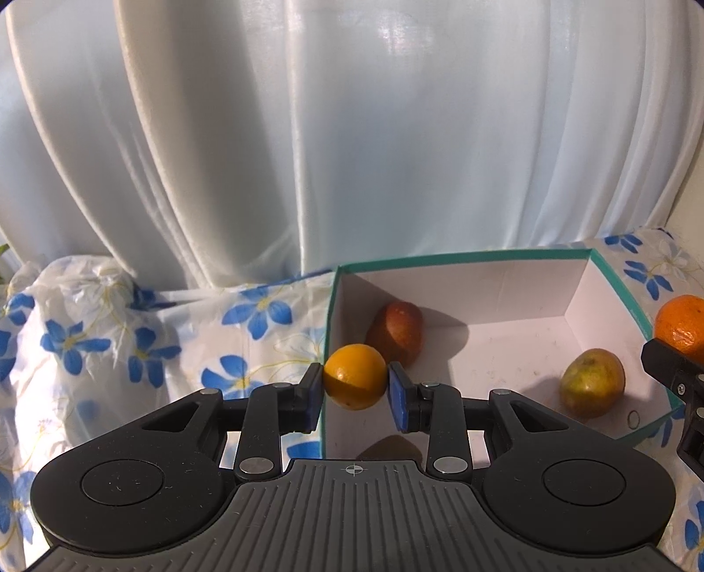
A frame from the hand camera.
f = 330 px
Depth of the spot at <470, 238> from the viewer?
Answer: 43.7 cm
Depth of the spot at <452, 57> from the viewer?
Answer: 26.4 cm
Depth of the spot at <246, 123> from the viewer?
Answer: 29.4 cm
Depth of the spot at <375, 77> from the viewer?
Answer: 26.9 cm
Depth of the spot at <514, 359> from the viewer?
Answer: 32.3 cm
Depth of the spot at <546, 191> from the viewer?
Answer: 38.9 cm
